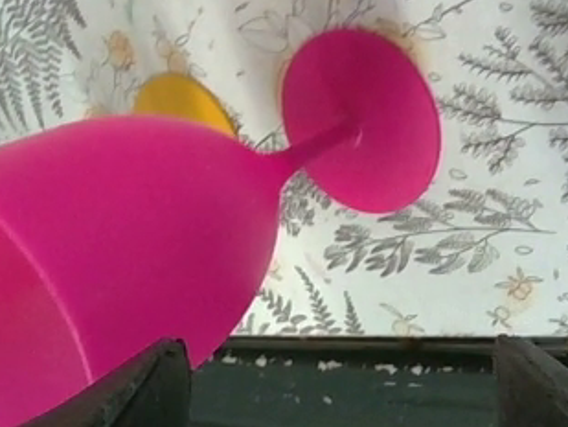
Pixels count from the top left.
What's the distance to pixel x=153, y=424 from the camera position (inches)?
4.7 inches
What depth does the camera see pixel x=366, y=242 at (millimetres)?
336 millimetres
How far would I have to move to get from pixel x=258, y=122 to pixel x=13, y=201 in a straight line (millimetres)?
180 millimetres
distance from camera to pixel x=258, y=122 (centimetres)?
35.1 centimetres
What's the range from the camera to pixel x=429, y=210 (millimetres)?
308 millimetres
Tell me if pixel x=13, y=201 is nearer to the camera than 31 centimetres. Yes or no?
yes
